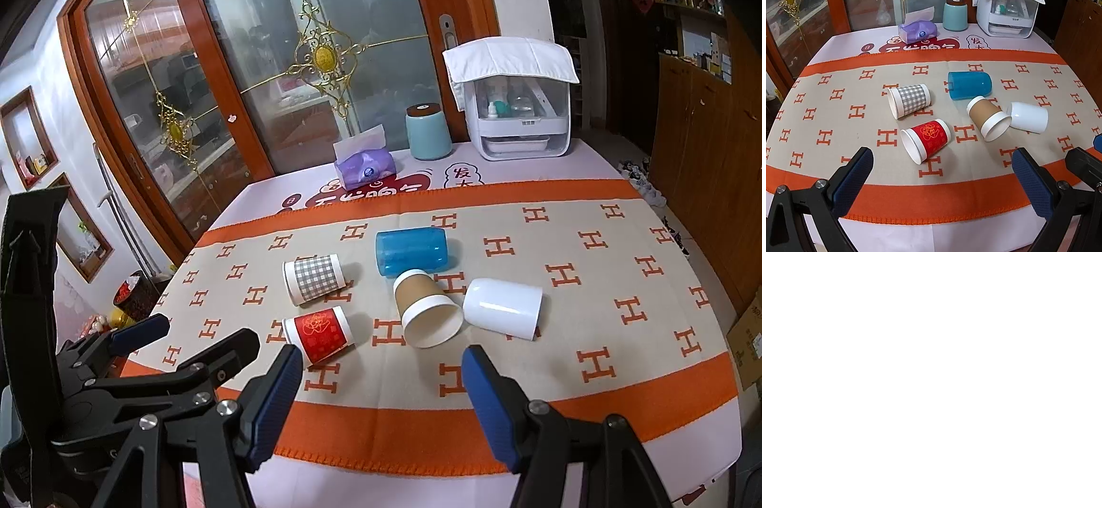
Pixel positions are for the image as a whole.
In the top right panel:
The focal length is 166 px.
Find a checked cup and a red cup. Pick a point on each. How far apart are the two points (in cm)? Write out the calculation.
Checked cup: pixel (910, 99), depth ≈ 34.8 cm
Red cup: pixel (926, 139), depth ≈ 28.1 cm
Offset in the image plane ≈ 8.2 cm
Depth offset = 34.8 − 28.1 = 6.7 cm
Straight-line distance = √(offset in the image plane² + depth offset²) = √(8.2² + 6.7²) = 10.6 cm
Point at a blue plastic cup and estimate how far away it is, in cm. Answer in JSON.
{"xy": [970, 84], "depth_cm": 39.0}
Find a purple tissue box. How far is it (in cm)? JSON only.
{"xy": [917, 32], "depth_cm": 59.0}
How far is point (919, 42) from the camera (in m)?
0.616
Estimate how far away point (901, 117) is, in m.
0.381
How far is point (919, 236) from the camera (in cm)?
21.4
